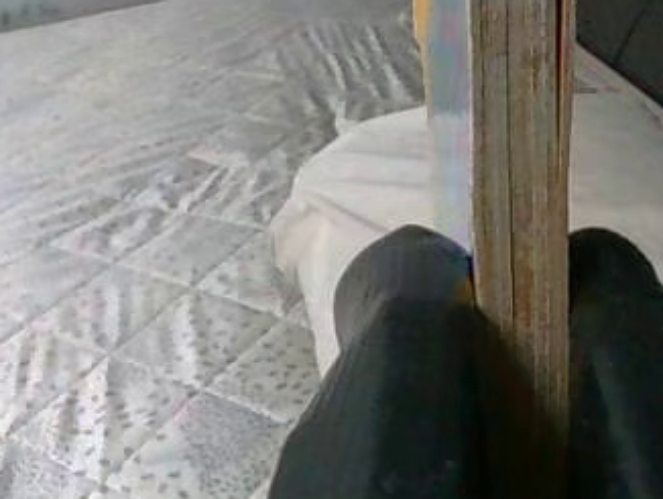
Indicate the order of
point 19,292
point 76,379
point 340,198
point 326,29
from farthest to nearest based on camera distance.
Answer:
point 326,29
point 19,292
point 76,379
point 340,198

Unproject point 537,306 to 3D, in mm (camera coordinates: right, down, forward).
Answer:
(19, 5, 75)

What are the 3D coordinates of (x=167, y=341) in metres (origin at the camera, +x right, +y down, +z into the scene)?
(-0.137, 0.077, 0.726)

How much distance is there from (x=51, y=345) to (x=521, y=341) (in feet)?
2.37

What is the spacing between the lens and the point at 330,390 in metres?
0.07

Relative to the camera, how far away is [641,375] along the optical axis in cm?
6.5

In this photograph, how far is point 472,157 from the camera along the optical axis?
0.254 feet

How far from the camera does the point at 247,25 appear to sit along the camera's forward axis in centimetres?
126.7

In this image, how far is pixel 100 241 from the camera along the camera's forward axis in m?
0.87

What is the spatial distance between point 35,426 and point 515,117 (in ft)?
2.17

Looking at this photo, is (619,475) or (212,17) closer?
(619,475)

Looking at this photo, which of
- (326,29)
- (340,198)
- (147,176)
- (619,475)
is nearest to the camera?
(619,475)

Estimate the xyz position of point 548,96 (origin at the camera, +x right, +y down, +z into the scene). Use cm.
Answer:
(2.0, -1.4, 7.4)

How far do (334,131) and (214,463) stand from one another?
0.48m

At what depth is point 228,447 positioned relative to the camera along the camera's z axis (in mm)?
620

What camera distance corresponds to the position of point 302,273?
65.6 cm

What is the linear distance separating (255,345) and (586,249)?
0.63 m

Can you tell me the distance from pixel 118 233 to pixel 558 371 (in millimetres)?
834

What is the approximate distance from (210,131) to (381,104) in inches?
8.28

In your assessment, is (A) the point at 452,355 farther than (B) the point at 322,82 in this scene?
No

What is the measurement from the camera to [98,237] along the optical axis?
2.867 feet

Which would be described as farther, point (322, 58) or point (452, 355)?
point (322, 58)

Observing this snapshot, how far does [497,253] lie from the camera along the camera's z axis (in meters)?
0.08
